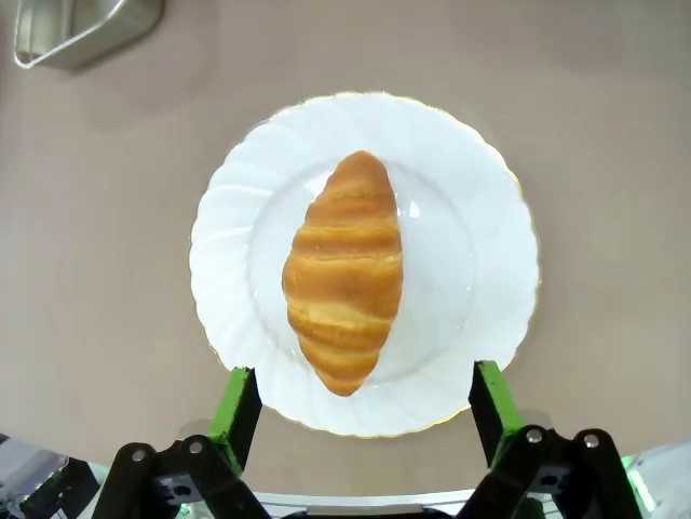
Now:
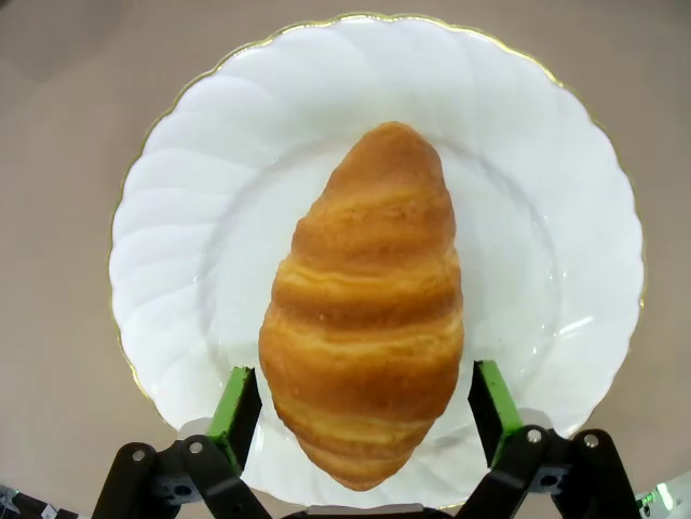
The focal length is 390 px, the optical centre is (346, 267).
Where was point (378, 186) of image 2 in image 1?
[351, 181]
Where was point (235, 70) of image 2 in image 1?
[279, 121]
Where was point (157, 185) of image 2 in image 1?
[229, 183]
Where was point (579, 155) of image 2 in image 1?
[475, 165]
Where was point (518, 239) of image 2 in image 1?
[441, 219]
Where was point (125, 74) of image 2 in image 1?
[211, 117]
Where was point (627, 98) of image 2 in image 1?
[519, 129]
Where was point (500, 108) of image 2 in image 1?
[424, 141]
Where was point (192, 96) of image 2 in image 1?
[254, 133]
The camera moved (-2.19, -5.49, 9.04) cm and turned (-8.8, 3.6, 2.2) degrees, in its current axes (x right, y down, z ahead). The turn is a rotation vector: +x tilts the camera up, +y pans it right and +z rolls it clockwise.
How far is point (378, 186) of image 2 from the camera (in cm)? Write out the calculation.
Same point in image 1: (351, 181)
Lens distortion: small
Without the rotation = (351, 181) rotated by (8.8, -3.6, -2.2) degrees = (321, 116)
Shift in y = 116 - 186 = -70 px
Pixels from centre = 116 - 267 = -151 px
Depth = (focal length × move down - pixels from centre × move ahead) / shift = (390 × (-5.49) - (-151) × 9.04) / (-70) = (-2141.1 - (-1365.04)) / (-70) = -776.06 / (-70) = 11.1 cm
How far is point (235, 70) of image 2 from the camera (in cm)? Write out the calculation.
Same point in image 1: (279, 121)
Lens distortion: too large to triangulate
Depth by eye ≈ 11.1 cm
